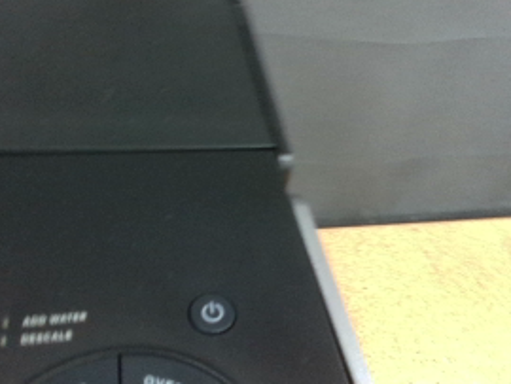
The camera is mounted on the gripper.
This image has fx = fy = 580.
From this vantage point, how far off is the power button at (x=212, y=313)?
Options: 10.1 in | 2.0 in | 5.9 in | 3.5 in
5.9 in
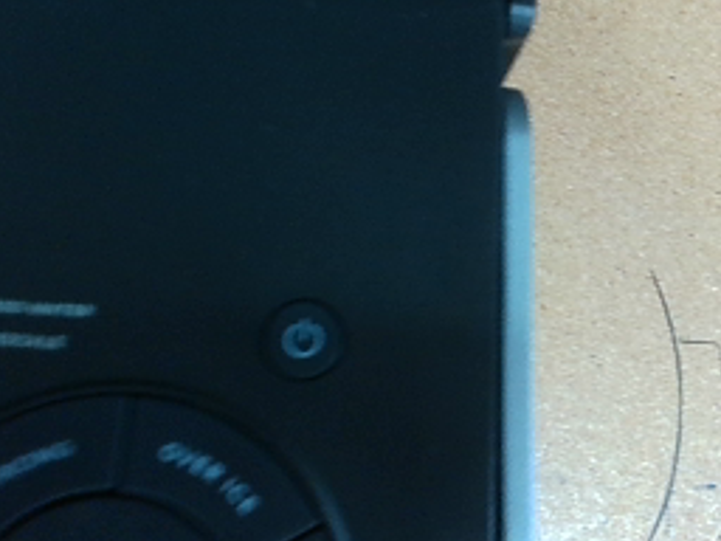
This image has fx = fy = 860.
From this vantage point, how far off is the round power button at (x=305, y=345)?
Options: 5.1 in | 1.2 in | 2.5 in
5.1 in
